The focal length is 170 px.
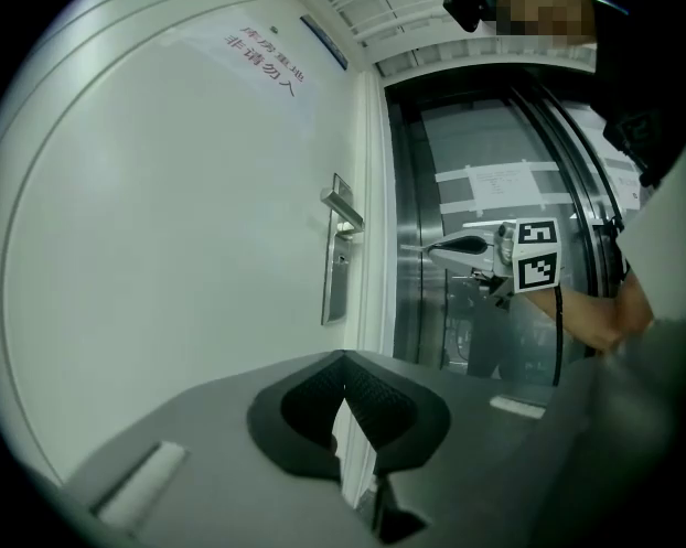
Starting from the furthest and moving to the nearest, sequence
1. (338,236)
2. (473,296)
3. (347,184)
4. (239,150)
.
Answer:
1. (473,296)
2. (347,184)
3. (338,236)
4. (239,150)

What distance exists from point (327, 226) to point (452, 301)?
59.7 cm

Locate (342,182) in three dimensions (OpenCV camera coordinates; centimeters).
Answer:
(-0.2, -22.0, 36.8)

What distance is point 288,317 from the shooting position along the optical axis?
0.812ft

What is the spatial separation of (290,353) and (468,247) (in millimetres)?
333

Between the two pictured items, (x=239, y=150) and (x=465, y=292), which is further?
(x=465, y=292)

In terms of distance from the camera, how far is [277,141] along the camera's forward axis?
0.218m

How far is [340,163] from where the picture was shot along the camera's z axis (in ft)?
1.197

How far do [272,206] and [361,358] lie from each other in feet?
0.751

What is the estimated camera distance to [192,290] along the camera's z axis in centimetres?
14.1

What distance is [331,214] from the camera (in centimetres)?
33.4

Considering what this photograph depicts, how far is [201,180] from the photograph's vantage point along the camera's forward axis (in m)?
0.140

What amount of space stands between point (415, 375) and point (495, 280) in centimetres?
21.6

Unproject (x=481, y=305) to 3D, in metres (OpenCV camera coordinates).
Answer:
(0.548, 0.130, 0.543)

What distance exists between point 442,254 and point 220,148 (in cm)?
34.4

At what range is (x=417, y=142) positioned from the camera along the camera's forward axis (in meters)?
0.756

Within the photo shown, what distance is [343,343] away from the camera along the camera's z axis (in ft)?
1.185

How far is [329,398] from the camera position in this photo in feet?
0.286

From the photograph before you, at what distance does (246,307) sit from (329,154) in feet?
1.161

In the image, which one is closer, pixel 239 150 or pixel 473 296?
pixel 239 150

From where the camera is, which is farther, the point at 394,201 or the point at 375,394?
the point at 394,201

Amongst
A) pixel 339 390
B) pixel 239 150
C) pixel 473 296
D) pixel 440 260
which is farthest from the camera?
pixel 473 296

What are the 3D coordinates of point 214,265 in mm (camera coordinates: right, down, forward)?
(-145, -9, 161)
